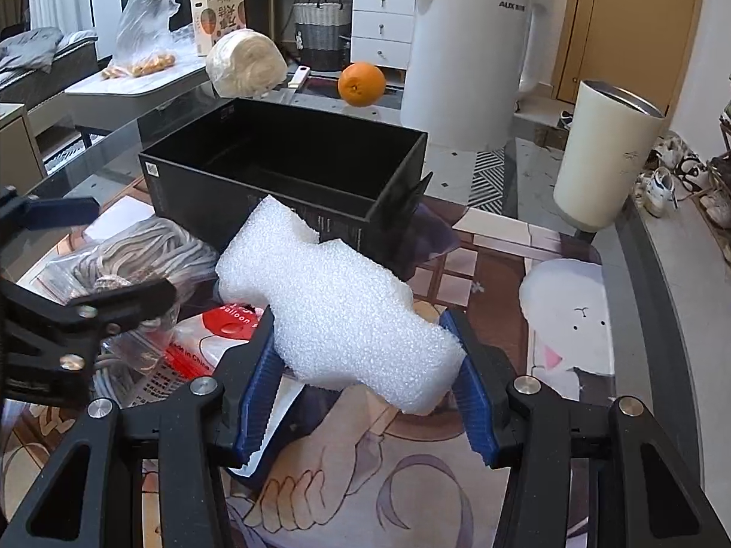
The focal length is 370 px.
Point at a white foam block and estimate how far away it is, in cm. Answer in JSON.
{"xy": [348, 325], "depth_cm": 9.4}
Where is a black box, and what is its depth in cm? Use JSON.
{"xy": [348, 174], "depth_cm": 30.4}
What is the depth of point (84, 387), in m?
0.08
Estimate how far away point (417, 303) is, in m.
0.23
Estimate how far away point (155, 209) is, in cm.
23.9
